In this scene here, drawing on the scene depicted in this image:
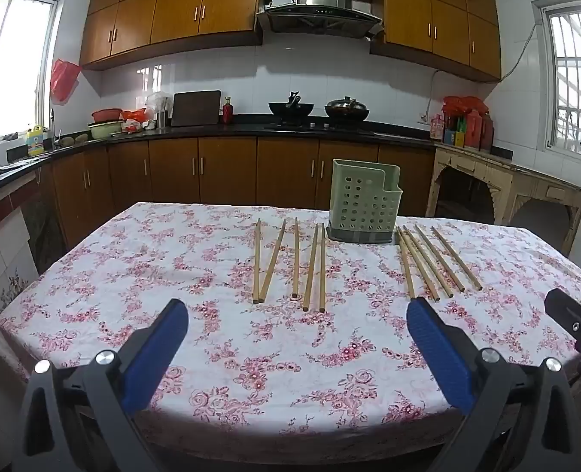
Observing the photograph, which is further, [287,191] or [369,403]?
[287,191]

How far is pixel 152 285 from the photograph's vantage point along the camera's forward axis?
12.73 inches

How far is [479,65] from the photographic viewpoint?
1342 millimetres

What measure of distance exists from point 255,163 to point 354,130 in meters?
0.723

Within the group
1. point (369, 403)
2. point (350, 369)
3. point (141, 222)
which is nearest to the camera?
point (369, 403)

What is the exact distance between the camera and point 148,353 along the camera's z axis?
2.89 inches

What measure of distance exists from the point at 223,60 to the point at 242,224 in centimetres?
191.0

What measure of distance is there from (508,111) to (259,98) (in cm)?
205.8

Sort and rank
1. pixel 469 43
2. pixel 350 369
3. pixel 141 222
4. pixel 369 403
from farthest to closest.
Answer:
pixel 469 43 → pixel 141 222 → pixel 350 369 → pixel 369 403

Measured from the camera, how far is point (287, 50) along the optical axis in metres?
1.716

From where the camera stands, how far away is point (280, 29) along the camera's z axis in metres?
1.580

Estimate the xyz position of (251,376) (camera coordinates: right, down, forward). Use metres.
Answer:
(-0.037, 0.130, 0.218)

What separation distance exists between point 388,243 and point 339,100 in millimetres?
1461

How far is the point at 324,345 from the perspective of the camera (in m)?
0.257

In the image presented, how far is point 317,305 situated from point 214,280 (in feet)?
0.468

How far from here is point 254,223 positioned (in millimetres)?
535

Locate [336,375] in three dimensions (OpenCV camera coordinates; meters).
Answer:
(0.043, 0.132, 0.223)

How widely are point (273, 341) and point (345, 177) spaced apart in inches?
11.57

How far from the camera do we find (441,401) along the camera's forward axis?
7.20 inches

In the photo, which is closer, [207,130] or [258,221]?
[258,221]

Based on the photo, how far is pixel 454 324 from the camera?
0.277 metres

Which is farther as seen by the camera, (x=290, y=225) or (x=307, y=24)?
(x=307, y=24)

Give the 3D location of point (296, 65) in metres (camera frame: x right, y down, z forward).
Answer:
(0.041, -1.340, 1.767)
